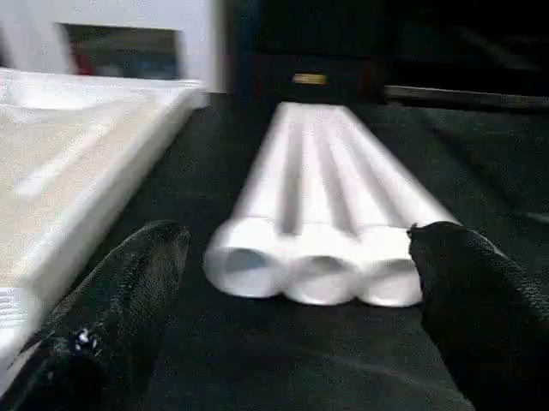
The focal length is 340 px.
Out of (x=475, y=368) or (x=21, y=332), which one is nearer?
(x=475, y=368)

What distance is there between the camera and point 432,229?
9.3cm

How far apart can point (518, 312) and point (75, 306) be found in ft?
0.27

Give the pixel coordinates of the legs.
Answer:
[319, 244]

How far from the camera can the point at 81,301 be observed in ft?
0.21

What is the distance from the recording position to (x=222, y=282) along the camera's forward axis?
0.25 metres

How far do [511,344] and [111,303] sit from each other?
0.08 metres

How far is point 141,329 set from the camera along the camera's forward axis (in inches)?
2.77

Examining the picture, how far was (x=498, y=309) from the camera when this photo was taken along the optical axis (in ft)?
0.22

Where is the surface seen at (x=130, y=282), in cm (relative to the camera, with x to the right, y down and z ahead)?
(-3.0, 1.5, 6.9)

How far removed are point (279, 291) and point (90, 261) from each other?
15.2 cm

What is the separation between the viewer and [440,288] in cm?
8.6

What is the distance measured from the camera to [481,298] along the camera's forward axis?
0.236 feet

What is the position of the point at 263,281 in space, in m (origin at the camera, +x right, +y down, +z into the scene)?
(-0.009, 0.051, 0.242)

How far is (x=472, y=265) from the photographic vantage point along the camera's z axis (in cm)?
7.6

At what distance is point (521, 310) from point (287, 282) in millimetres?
185

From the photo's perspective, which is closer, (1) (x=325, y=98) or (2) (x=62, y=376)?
(2) (x=62, y=376)
